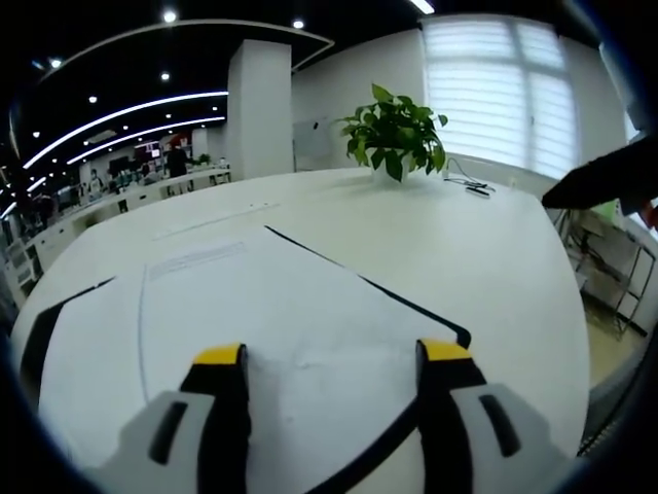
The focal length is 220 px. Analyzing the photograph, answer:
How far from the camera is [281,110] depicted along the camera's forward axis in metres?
2.421

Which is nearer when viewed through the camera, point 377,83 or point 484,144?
point 484,144

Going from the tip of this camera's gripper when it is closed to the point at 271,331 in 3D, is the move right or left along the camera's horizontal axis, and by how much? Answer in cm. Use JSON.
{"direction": "left", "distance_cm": 4.2}

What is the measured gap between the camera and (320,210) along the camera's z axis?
16.49 inches

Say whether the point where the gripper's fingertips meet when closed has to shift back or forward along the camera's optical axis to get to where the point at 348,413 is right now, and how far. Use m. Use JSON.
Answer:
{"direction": "back", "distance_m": 0.037}

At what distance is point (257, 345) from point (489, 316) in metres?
0.182

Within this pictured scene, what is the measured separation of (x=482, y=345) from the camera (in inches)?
4.57

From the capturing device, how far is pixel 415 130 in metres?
0.564

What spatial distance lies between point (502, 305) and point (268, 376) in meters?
0.201

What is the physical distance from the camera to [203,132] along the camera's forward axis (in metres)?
5.077

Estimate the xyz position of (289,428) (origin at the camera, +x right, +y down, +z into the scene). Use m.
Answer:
(-0.019, 0.082, 0.070)

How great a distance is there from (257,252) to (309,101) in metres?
3.847

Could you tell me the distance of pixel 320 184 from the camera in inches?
27.88

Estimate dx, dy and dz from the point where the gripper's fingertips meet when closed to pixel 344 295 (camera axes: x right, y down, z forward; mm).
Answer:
(7, -21, 47)

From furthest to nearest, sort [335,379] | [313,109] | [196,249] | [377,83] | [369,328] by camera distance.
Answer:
1. [313,109]
2. [377,83]
3. [196,249]
4. [369,328]
5. [335,379]

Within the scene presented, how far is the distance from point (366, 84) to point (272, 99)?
125.4 centimetres

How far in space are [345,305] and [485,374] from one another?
0.114m

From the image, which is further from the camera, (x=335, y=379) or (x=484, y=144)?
(x=484, y=144)

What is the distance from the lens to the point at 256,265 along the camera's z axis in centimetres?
20.6

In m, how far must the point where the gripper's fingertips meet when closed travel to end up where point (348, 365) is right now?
0.014

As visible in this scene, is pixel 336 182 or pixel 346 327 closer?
pixel 346 327

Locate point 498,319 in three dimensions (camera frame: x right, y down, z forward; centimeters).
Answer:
(14.2, 6.2, 13.6)

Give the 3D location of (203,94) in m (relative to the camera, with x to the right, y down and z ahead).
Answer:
(-2.851, -3.377, 3.272)

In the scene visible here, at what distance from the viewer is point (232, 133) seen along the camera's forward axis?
2.398m

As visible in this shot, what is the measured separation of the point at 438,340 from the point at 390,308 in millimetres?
43

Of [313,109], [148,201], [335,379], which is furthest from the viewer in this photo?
[313,109]

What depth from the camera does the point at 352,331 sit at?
129 millimetres
